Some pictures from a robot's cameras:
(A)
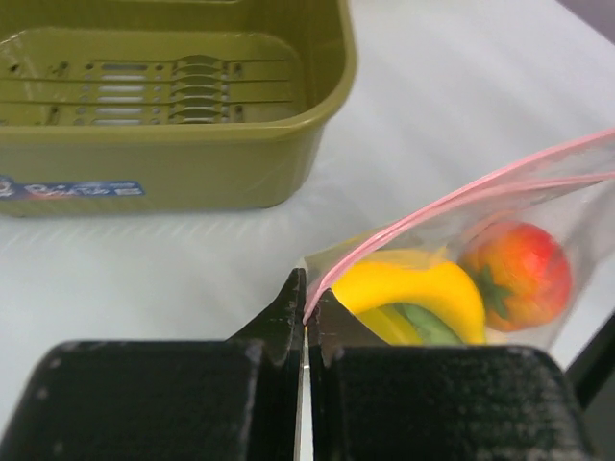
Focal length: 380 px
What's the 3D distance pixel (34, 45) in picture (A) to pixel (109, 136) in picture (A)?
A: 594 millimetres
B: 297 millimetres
B: 297 millimetres
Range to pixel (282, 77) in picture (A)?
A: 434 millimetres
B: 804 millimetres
A: 434 millimetres
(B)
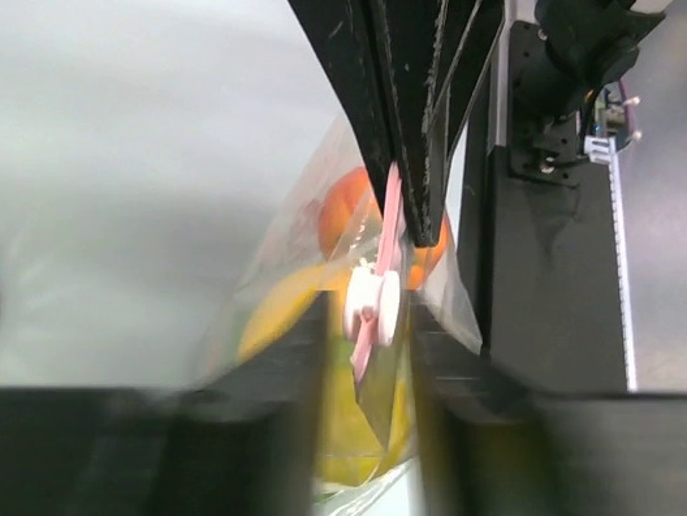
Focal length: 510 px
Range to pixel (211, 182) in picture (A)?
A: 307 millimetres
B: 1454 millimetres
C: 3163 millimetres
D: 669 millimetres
A: 307 millimetres
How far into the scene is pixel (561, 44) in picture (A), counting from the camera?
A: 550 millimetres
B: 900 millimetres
A: 550 millimetres
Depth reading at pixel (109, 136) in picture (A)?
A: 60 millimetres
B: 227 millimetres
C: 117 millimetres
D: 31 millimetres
B: 227 millimetres
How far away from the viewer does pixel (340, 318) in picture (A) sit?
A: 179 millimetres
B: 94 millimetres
B: 94 millimetres
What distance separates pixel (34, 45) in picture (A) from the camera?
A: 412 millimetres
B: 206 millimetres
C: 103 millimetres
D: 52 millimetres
A: 412 millimetres
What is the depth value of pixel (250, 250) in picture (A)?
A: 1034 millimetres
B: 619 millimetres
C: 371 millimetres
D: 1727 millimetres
C: 371 millimetres
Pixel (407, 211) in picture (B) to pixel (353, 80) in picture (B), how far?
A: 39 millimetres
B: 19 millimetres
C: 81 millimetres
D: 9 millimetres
A: 39 millimetres
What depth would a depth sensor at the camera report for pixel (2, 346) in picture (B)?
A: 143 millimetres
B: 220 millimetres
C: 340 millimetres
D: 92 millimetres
C: 340 millimetres
